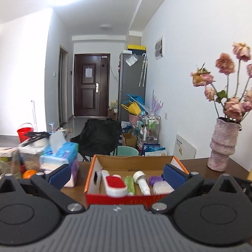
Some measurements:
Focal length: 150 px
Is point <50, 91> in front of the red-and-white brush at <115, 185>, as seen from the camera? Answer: no
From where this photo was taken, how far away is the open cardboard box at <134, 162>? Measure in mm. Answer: 581mm
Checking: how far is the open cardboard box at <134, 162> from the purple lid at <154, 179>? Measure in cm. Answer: 12.5cm
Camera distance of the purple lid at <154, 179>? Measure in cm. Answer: 48.7cm
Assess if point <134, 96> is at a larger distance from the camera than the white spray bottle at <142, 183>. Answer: yes
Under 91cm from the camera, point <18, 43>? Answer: no
